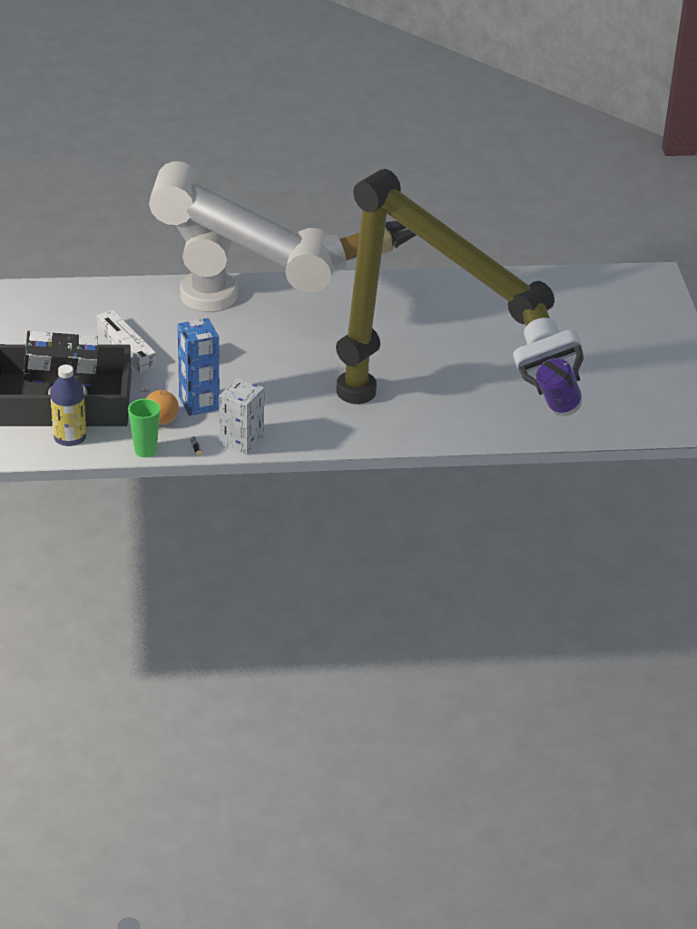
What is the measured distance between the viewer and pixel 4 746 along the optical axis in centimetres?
450.6

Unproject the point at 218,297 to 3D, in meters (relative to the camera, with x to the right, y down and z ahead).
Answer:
(-0.302, -0.389, 4.737)

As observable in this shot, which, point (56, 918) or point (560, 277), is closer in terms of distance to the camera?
point (56, 918)

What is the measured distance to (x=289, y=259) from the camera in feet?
14.799

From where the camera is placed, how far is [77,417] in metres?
4.298

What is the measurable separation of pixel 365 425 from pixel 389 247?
1.417 ft

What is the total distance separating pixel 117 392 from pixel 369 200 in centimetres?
74.8

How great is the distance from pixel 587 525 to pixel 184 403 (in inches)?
48.76

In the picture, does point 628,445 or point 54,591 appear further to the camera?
point 54,591

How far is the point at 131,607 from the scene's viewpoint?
487.4 centimetres

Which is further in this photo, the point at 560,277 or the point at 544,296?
the point at 560,277

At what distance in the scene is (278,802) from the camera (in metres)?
4.402

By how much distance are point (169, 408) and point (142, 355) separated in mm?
223

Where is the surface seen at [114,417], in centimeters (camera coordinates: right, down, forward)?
(-50.1, -10.0, 438.0)

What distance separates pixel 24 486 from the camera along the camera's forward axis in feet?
17.122

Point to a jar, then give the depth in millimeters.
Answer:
[559,386], 4027 millimeters

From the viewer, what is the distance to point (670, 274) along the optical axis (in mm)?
4940

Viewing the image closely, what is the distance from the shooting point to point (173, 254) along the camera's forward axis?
6.103 meters
